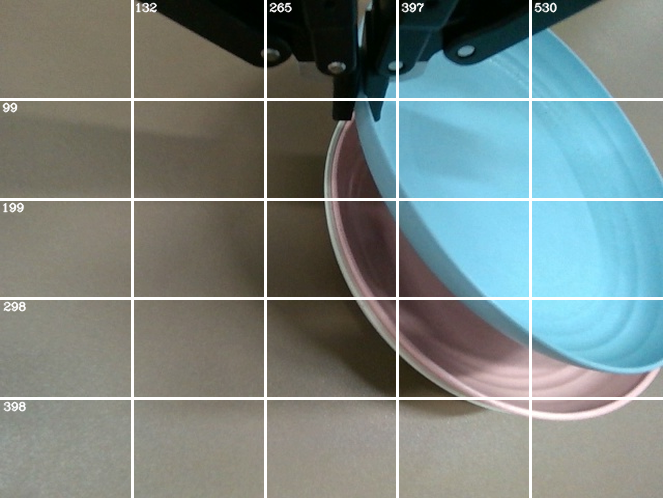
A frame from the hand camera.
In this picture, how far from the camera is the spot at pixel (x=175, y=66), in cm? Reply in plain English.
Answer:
About 21.4 cm.
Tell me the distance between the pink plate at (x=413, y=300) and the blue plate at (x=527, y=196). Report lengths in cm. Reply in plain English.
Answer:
I'd say 7.3 cm.
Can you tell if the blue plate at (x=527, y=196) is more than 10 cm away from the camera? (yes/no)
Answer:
yes
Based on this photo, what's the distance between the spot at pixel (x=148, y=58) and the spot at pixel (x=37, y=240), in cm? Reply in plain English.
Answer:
approx 11.1 cm
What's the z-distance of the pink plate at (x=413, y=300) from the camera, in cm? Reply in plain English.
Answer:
It's 19.4 cm away.
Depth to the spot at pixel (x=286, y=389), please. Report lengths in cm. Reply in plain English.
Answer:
About 17.7 cm.
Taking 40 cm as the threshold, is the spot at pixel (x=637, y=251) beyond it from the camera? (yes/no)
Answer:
no
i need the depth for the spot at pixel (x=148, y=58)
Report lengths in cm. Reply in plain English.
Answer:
Roughly 21.1 cm.
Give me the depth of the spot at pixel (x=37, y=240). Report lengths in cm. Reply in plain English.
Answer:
Looks like 16.3 cm.
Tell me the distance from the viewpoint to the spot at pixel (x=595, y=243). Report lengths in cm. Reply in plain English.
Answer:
It's 18.9 cm away.
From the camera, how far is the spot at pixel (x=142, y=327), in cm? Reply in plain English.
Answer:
Depth: 16.6 cm.
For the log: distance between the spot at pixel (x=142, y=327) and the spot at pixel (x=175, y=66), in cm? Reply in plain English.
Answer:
It comes to 13.9 cm.
